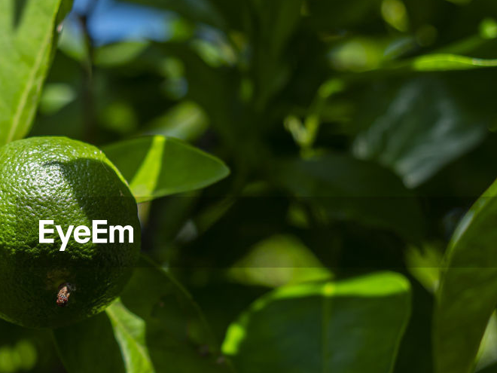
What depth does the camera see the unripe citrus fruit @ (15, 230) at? 295 mm
